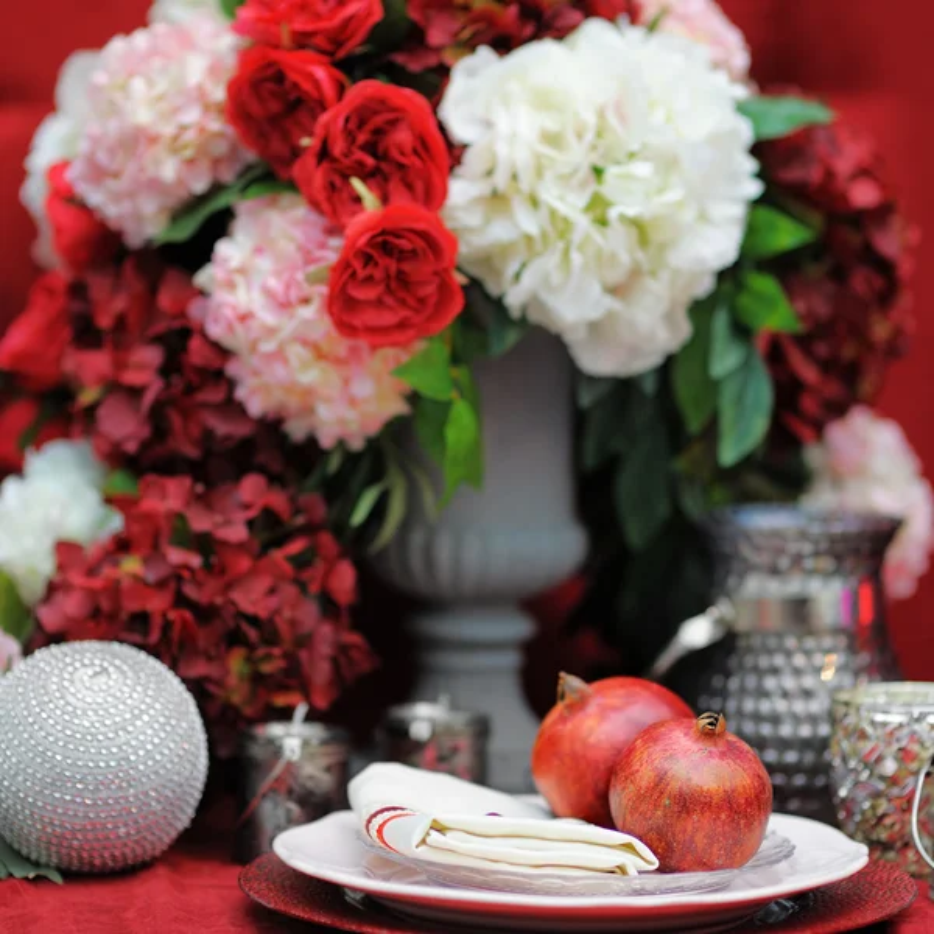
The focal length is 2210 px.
I need the width of the white hydrangea bloom at pixel <601, 187>. No need to be exact. Answer in a sentence.
Measured across, the white hydrangea bloom at pixel <601, 187> comes to 18cm.
Would the pomegranate at pixel <693, 794> go between two walls 4.1cm apart? Answer yes or no.
no
is the silver votive holder at pixel <288, 780> thinner than 2.6cm across
Answer yes or no.
no
Estimate, in the real 3D scene, the distance from the pomegranate at pixel <693, 794> to the folded white napkin at pixel <483, 825>. No need to be exact. Answer in a sentence.
In the real scene, the pomegranate at pixel <693, 794> and the folded white napkin at pixel <483, 825> are separated by 10cm, point to point.
